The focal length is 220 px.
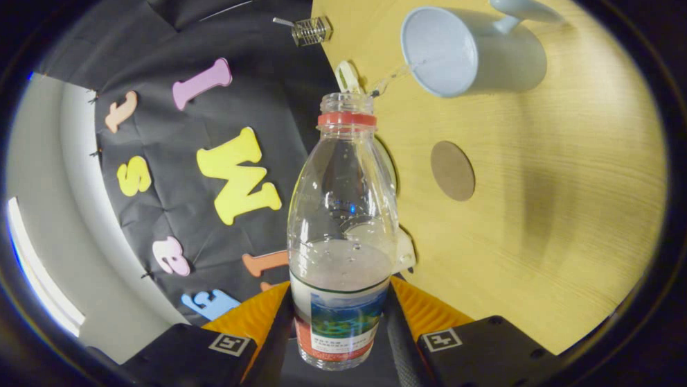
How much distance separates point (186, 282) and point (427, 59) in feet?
4.014

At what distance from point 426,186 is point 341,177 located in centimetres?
39.6

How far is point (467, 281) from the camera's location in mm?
400

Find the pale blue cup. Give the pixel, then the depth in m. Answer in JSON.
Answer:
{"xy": [470, 50], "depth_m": 0.097}

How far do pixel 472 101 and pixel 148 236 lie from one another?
4.182 feet

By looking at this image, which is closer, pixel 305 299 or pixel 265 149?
pixel 305 299

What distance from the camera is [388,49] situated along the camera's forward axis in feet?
1.057

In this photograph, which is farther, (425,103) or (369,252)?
(425,103)

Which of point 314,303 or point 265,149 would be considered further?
point 265,149

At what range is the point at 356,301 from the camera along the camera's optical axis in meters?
0.097

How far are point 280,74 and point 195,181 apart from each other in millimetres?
602

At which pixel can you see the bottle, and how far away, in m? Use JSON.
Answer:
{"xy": [340, 239], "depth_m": 0.095}

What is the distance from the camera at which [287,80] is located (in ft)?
2.472

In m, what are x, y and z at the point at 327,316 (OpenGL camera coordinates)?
(-0.007, -0.073, -0.099)

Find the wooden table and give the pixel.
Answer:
(579,210)

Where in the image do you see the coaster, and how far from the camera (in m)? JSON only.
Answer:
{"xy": [453, 171], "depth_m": 0.345}

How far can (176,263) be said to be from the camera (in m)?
0.777

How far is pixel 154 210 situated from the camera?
73.4cm

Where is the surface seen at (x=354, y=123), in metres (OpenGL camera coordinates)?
(0.005, 0.037, -0.099)

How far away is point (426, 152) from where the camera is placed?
39.8 cm

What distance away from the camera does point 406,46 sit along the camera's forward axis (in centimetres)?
14.2
